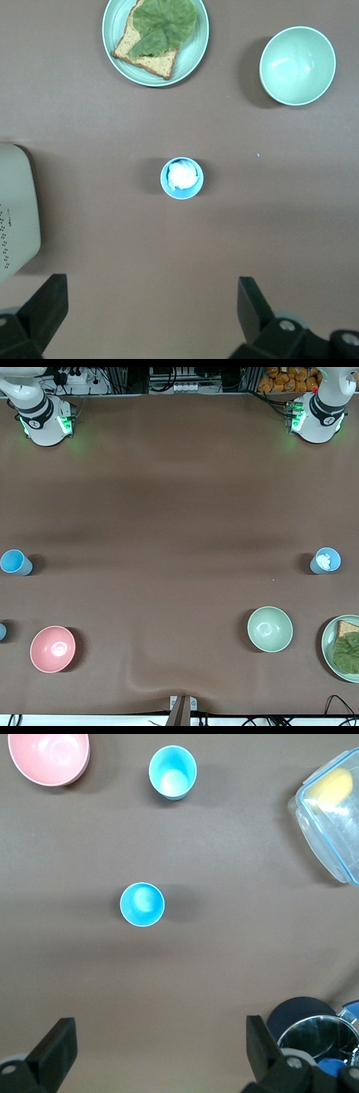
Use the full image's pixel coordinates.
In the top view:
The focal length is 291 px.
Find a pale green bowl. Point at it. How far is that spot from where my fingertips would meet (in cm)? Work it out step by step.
Where the fingertips would meet: at (153, 292), depth ≈ 16.4 cm
Pale green bowl: at (298, 66), depth ≈ 55.0 cm
Ahead = object depth − fingertip depth = 55.0 − 16.4 = 38.6 cm
Right of the fingertips ≈ 25.2 cm
Down from the fingertips ≈ -28.5 cm
Straight-line distance = √(ahead² + right² + down²) = √(38.6² + 25.2² + (-28.5)²) = 54.2 cm
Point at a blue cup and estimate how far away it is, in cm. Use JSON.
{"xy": [182, 178], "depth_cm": 57.9}
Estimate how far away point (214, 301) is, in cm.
65.2
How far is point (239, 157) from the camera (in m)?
0.60
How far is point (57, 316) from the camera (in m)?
0.14
